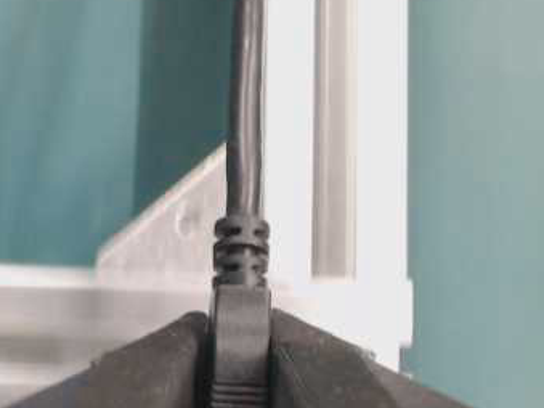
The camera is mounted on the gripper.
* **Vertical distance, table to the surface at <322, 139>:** 3 centimetres
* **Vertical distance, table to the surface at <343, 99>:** 3 centimetres
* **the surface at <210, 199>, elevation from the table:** 3 centimetres
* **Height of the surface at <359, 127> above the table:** 3 centimetres
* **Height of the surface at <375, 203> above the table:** 3 centimetres
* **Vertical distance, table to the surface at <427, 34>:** 0 centimetres
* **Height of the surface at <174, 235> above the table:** 3 centimetres
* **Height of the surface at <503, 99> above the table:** 0 centimetres
